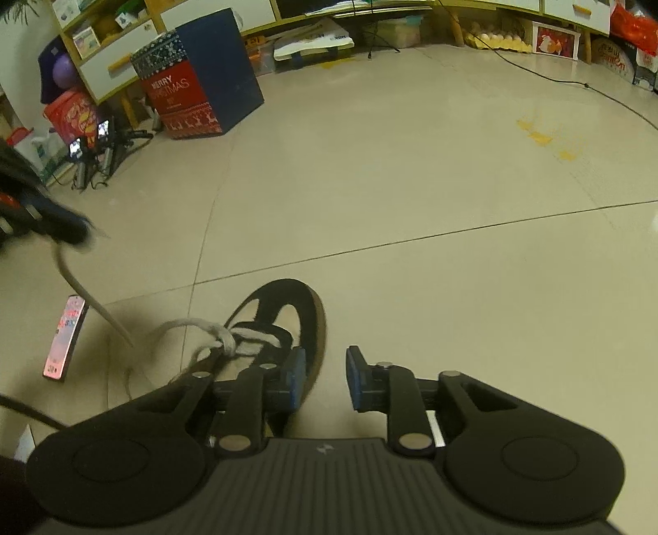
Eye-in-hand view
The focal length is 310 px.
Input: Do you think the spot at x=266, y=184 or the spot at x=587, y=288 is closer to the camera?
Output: The spot at x=587, y=288.
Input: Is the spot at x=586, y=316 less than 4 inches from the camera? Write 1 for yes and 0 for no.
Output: 0
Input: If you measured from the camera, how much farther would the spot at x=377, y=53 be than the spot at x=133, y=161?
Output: Approximately 4.7 inches.
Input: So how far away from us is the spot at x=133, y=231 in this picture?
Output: Approximately 19.2 inches.
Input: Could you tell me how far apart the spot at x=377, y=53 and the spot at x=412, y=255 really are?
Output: Approximately 36.0 inches.
